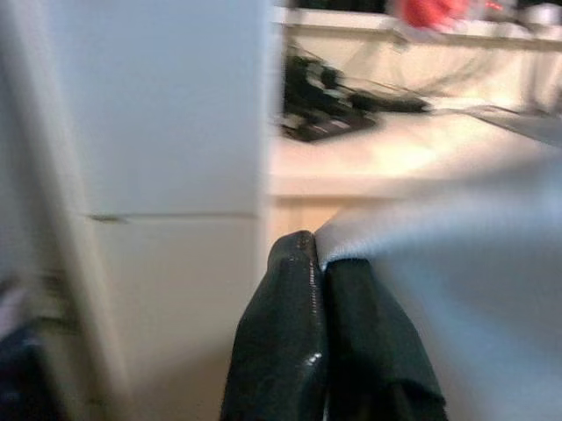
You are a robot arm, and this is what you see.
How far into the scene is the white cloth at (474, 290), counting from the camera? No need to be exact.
around 8 cm
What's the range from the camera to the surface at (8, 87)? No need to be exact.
around 19 cm
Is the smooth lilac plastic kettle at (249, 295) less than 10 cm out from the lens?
This image doesn't seem to have a smooth lilac plastic kettle in it.
